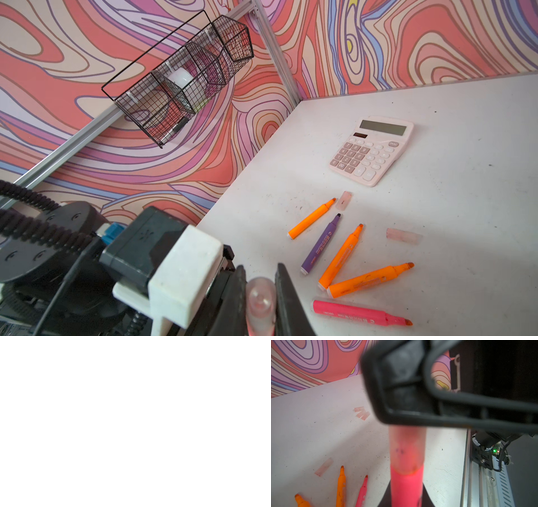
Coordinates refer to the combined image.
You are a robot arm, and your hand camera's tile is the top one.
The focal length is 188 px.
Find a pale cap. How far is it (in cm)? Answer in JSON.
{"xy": [260, 303], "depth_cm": 6.8}
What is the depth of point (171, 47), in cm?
54.0
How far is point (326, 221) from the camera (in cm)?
37.4
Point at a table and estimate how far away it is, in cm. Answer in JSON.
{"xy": [465, 146], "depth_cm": 32.5}
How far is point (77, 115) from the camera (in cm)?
46.2
